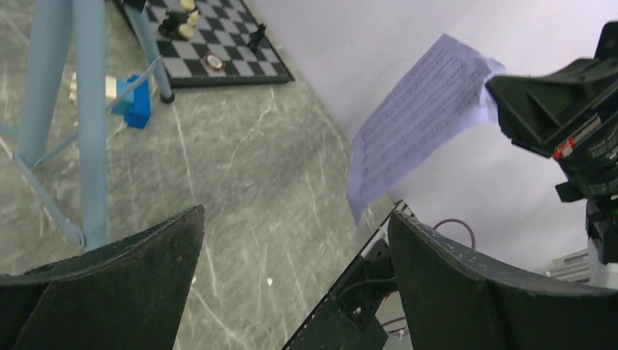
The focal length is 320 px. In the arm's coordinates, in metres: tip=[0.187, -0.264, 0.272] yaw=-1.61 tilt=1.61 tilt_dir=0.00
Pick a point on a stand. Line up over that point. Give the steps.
Stand: pixel (60, 14)
Where the gripper would land: (126, 333)
Offset right in the picture ≈ -0.140 m
Offset up in the picture ≈ 0.102 m
Picture right, in the arm's axes = (cos(yaw), sin(yaw)) = (cos(-1.61), sin(-1.61)) = (-0.039, -0.999)
Picture up, in the arm's axes = (-sin(yaw), cos(yaw)) = (0.999, -0.039)
Move = offset right × picture right + offset up × picture up = -0.140 × (-0.039, -0.999) + 0.102 × (0.999, -0.039) = (0.107, 0.136) m
Target = tip + move = (0.187, -0.264) + (0.107, 0.136) = (0.294, -0.128) m
Length of the move = √(0.107² + 0.136²) = 0.173 m
Lined up to begin with (within 0.02 m)? 0.173 ≥ 0.02, so no
